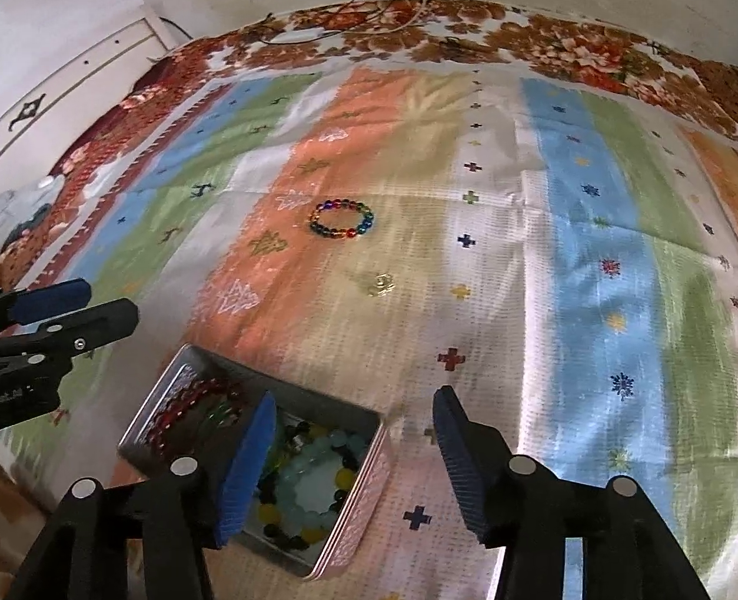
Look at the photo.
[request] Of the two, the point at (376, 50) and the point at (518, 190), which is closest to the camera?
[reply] point at (518, 190)
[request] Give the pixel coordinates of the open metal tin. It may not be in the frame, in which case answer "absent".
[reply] (158, 402)
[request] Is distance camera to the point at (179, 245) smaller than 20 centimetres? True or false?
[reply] false
